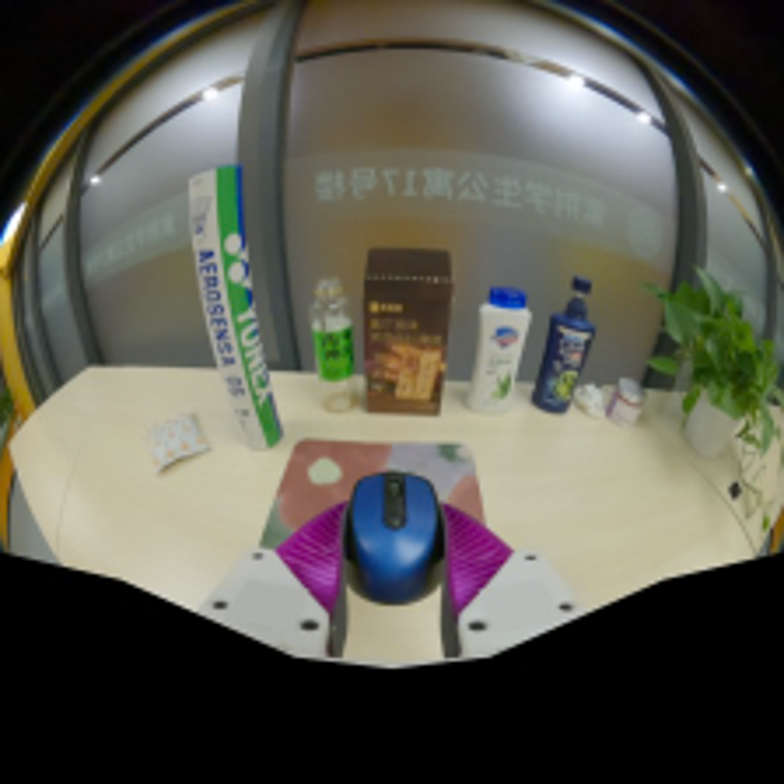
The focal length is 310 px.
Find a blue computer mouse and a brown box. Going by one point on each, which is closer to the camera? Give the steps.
Blue computer mouse: at (393, 523), depth ≈ 11.6 cm
Brown box: at (407, 292), depth ≈ 38.2 cm
Compare the depths: 11.6 < 38.2
Closer to the camera: blue computer mouse
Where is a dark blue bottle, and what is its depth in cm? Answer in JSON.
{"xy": [568, 337], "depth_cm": 41.2}
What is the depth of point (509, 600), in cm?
6.9
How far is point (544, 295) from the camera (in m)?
0.566
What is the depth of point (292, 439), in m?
0.447
